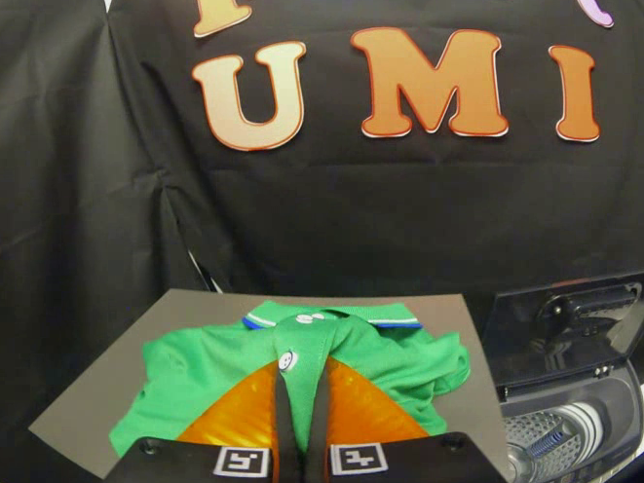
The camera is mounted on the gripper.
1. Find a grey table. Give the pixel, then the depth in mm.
<81, 416>, 187 mm
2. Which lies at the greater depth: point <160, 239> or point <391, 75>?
point <160, 239>
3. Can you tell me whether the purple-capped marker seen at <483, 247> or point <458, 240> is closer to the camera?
Purple-capped marker not visible.
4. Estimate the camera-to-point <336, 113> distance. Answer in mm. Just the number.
763
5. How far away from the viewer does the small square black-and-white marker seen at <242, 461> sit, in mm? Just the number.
60
